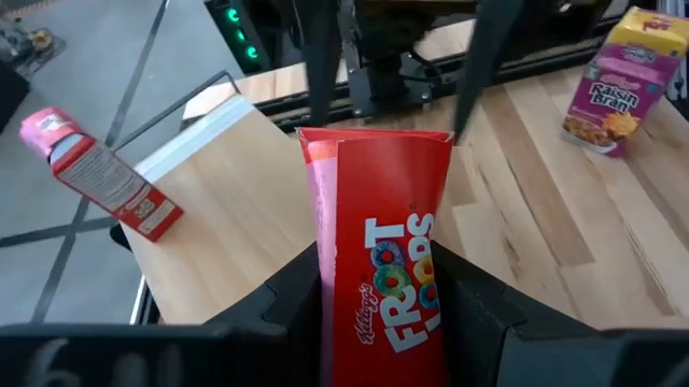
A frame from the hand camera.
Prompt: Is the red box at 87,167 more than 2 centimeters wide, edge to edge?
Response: yes

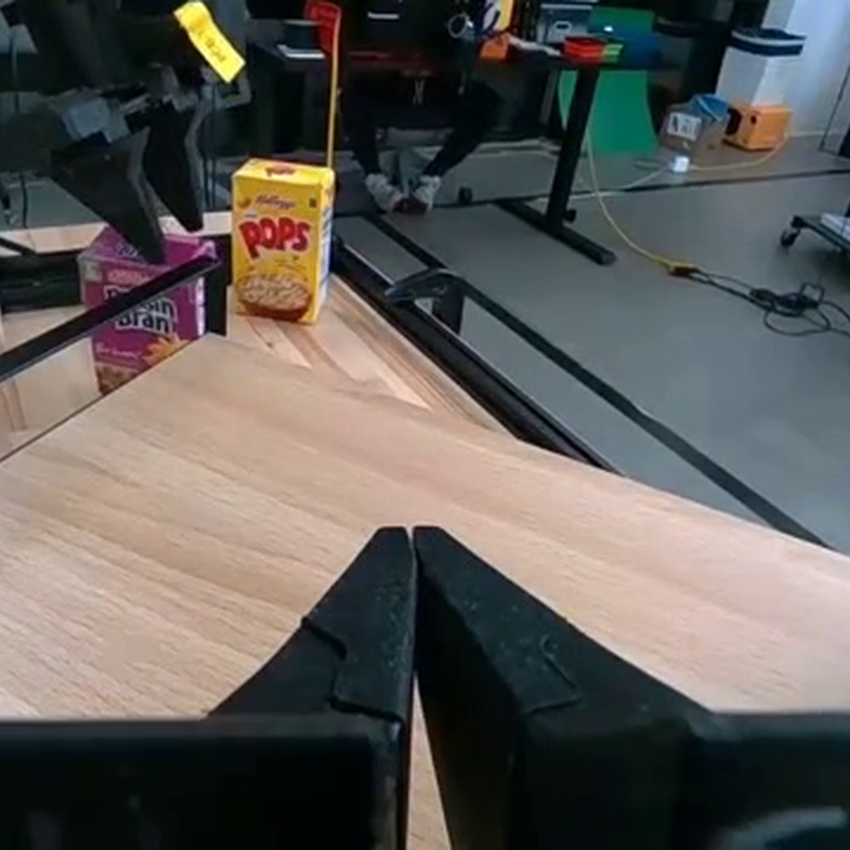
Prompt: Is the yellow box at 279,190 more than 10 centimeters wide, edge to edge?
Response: no

